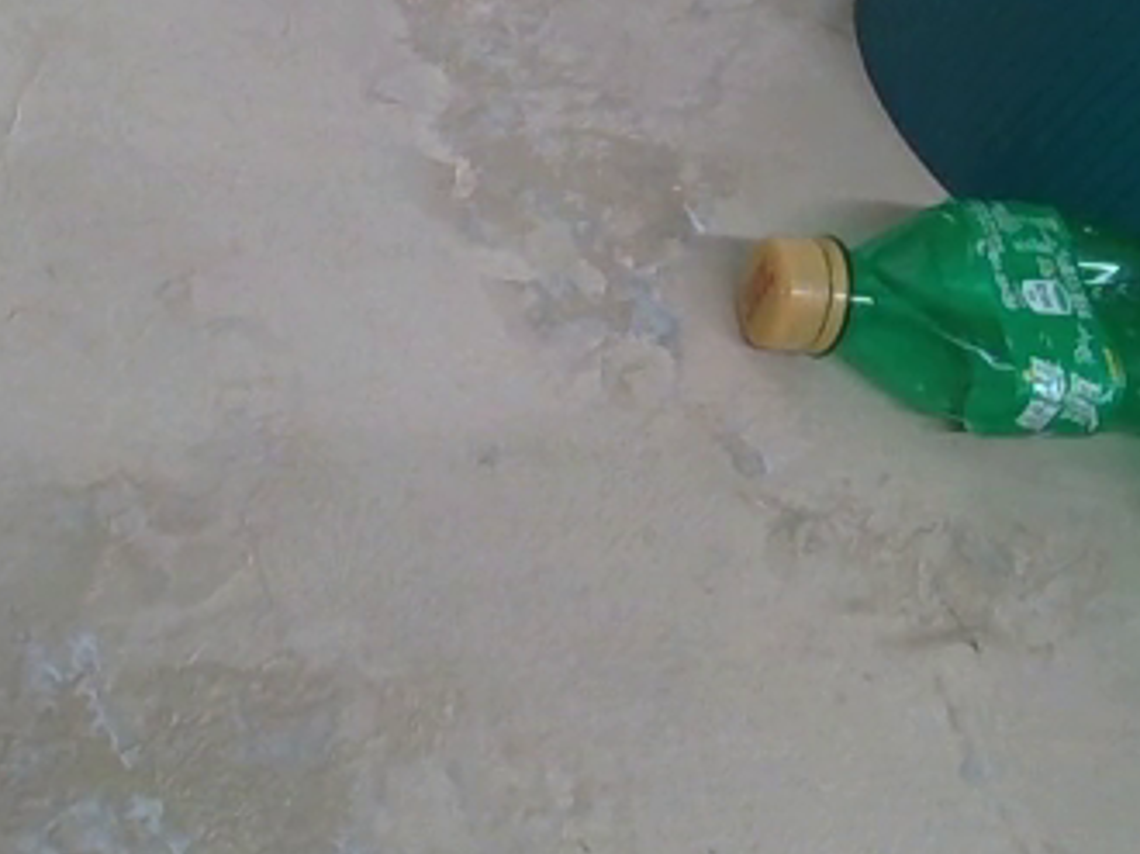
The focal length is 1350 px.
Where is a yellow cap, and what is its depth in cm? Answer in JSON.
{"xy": [796, 288], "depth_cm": 34.6}
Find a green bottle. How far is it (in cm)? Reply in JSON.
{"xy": [1010, 319], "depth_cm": 35.0}
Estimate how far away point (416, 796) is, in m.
0.26
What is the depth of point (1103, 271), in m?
0.37
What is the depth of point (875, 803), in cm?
29.2
